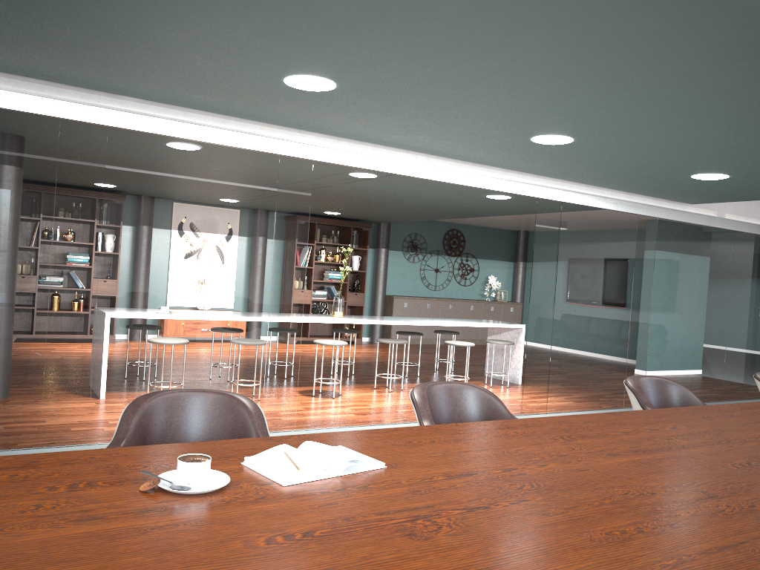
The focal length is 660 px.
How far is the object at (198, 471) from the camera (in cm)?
132.3
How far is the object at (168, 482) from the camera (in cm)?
130.2
